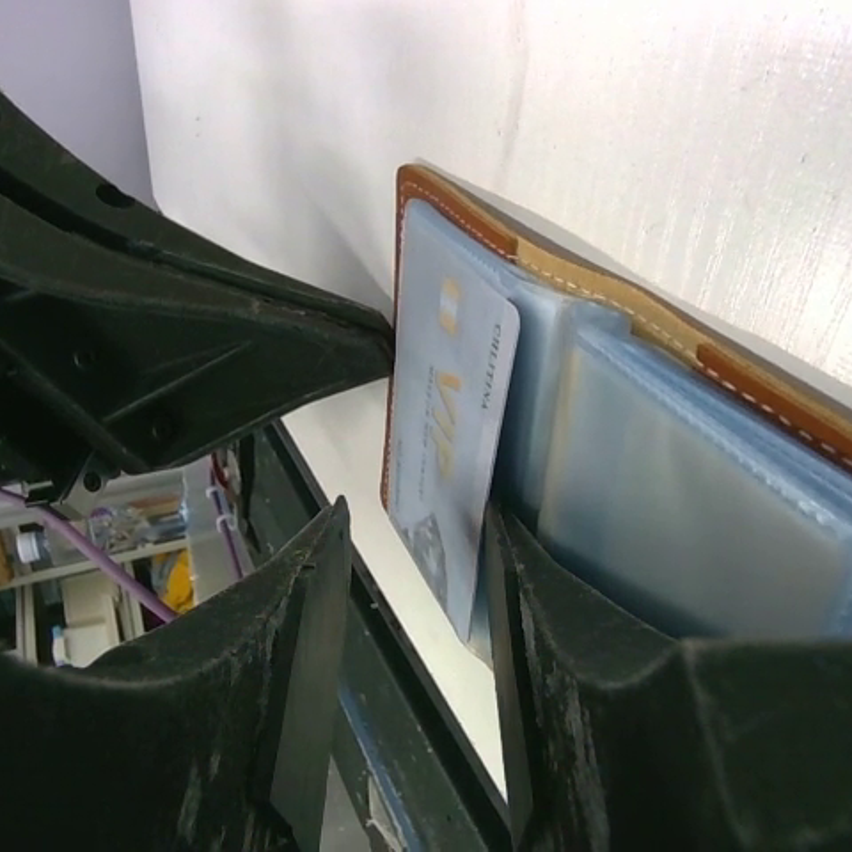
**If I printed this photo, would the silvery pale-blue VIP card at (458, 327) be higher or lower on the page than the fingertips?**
higher

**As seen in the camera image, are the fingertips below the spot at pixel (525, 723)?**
no

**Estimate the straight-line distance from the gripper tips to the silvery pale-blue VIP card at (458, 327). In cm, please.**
4.2 cm

